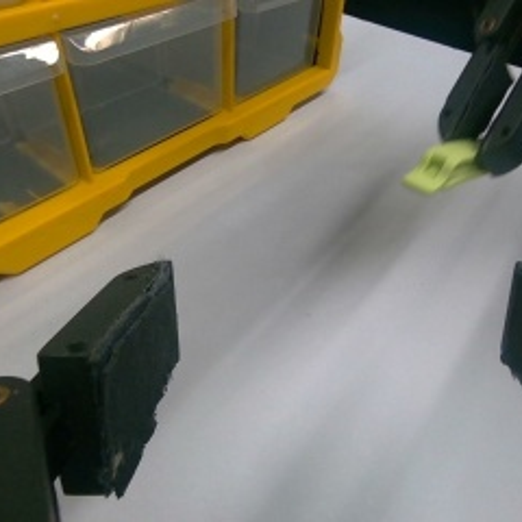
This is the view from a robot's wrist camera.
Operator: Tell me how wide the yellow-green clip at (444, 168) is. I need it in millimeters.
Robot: 16 millimeters.
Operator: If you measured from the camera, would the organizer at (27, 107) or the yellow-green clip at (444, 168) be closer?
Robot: The yellow-green clip.
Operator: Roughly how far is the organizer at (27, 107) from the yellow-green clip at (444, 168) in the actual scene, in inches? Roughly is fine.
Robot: 8 inches.
